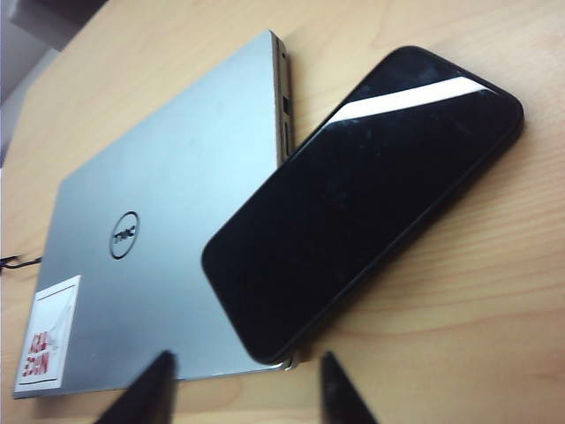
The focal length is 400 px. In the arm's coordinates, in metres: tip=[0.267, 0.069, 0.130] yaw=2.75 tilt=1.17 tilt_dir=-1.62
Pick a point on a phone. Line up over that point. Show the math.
Phone: at (362, 195)
Spot straight below the gripper: (419, 396)
Gap right in the picture ≈ -0.004 m
Gap up in the picture ≈ 0.084 m
Picture right, in the arm's axes = (cos(yaw), sin(yaw)) = (cos(2.75), sin(2.75)) = (-0.924, 0.382)
Picture up, in the arm's axes = (-sin(yaw), cos(yaw)) = (-0.382, -0.924)
Move = gap right × picture right + gap up × picture up = -0.004 × (-0.924, 0.382) + 0.084 × (-0.382, -0.924) = (-0.028, -0.079) m
Target = tip + move = (0.267, 0.069) + (-0.028, -0.079) = (0.239, -0.010) m
Distance to move = √((-0.028)² + (-0.079)²) = 0.084 m
Lined up before the move (within 0.02 m)? 0.084 ≥ 0.02, so no
